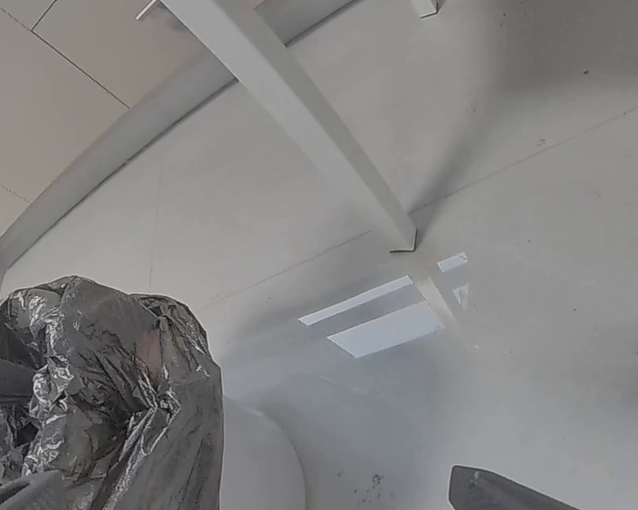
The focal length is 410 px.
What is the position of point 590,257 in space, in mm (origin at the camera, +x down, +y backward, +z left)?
(0, -299, -218)

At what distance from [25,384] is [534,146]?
448 mm

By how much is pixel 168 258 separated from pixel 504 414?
49.1 cm

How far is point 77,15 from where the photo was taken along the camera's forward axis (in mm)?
512

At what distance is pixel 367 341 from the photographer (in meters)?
0.366

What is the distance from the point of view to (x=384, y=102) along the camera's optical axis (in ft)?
1.628

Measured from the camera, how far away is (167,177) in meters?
0.702

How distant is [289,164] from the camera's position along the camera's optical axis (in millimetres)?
538

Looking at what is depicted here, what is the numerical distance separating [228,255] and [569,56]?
1.518 feet

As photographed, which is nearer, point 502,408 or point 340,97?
point 502,408

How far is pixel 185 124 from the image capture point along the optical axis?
0.762m

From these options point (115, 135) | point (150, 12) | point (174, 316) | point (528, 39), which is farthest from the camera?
point (115, 135)

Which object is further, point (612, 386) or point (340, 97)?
point (340, 97)

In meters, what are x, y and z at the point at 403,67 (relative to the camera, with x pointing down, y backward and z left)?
(-0.242, -0.507, -0.114)

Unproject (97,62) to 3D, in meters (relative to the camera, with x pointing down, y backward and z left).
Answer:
(-0.335, -0.586, 0.363)

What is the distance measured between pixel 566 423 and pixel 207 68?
74.4 cm

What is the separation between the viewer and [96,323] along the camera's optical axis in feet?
0.577

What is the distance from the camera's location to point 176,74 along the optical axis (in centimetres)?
68.7

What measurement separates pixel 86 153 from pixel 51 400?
2.662 feet

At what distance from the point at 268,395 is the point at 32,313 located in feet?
0.832

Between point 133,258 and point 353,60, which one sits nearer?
point 353,60

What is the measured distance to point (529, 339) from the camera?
29.7 centimetres

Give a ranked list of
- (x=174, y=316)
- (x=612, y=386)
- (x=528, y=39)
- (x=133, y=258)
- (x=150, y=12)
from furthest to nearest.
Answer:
(x=133, y=258) → (x=150, y=12) → (x=528, y=39) → (x=612, y=386) → (x=174, y=316)
